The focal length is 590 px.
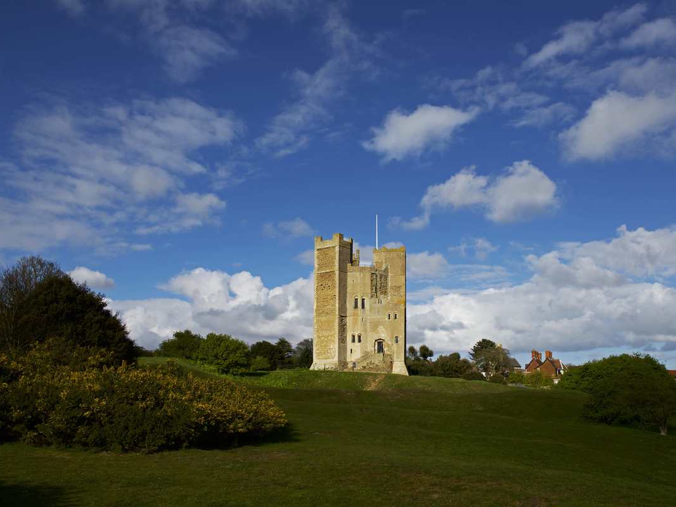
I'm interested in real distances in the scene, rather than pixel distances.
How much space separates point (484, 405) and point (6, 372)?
1198 inches

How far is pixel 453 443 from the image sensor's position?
2562cm

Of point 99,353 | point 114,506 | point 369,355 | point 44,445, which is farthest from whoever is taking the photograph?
point 369,355

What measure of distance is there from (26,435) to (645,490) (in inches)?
790

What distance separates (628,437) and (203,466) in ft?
71.9

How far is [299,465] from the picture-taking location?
1852 cm

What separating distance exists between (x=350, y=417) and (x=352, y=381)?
75.7 ft

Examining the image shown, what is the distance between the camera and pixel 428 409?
39.4 metres

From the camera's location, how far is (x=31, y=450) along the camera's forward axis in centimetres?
2005

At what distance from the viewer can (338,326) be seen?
218 ft

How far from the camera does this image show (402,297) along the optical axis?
67819mm

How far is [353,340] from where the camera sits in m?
67.5

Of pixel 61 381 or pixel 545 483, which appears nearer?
pixel 545 483

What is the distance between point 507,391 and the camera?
49030 millimetres

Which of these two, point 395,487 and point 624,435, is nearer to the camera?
point 395,487

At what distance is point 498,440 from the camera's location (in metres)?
26.4

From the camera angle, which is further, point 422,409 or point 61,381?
point 422,409

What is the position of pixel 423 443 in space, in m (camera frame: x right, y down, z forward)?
(3.72, 8.27, 25.65)

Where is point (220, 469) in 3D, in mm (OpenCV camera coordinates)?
(-3446, 6382, 17583)

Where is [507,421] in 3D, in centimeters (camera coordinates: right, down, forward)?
(966, 958, 3349)

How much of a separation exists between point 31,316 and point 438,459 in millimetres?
27055

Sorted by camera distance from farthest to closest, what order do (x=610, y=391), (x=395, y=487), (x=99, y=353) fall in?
(x=610, y=391) → (x=99, y=353) → (x=395, y=487)

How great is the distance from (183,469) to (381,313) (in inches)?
1997
